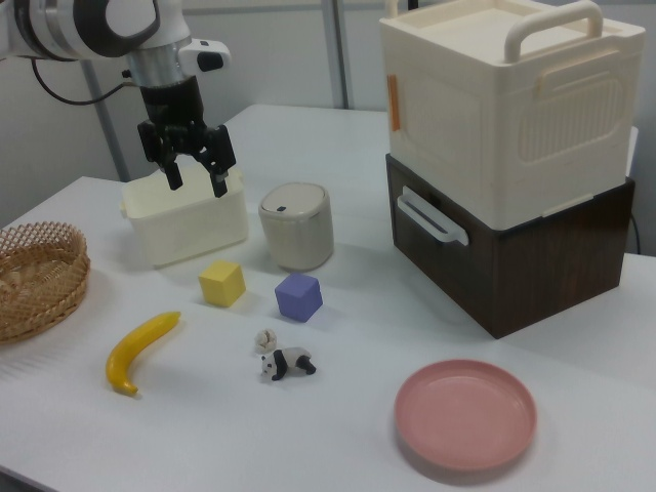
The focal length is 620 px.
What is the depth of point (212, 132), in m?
0.825
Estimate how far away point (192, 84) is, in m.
0.818
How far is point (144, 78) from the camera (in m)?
0.786
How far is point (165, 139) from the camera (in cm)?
86.3
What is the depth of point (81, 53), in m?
0.699
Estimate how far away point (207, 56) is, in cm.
79.7
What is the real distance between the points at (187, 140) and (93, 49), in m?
0.190
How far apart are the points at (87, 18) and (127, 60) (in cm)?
12.5
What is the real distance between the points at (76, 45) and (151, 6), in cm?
9.7
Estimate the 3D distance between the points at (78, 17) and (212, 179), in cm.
27.9
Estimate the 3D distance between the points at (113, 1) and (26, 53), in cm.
14.3
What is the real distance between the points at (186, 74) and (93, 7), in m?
0.154
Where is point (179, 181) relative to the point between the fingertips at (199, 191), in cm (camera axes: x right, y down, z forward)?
-3.3, -1.6, 2.0
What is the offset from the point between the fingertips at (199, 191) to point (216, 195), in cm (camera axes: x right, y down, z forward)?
3.1, 0.9, -3.1
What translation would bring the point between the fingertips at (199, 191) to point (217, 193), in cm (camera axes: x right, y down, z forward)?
3.3, 0.6, -3.4
